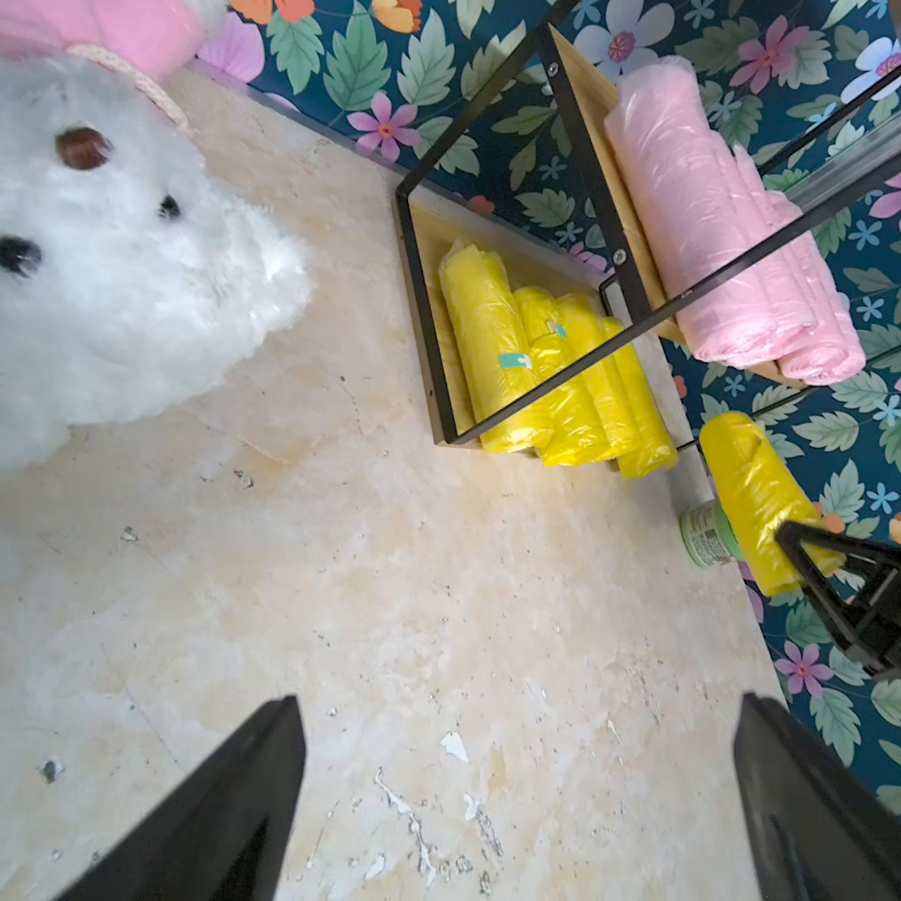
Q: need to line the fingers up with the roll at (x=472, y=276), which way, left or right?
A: I'm going with left.
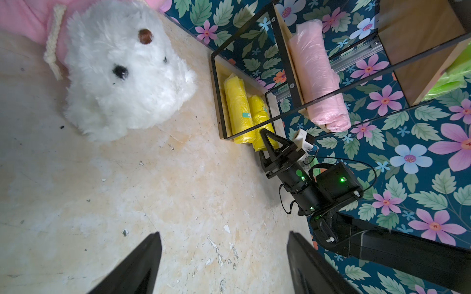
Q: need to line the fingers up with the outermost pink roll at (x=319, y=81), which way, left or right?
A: I'm going with right.
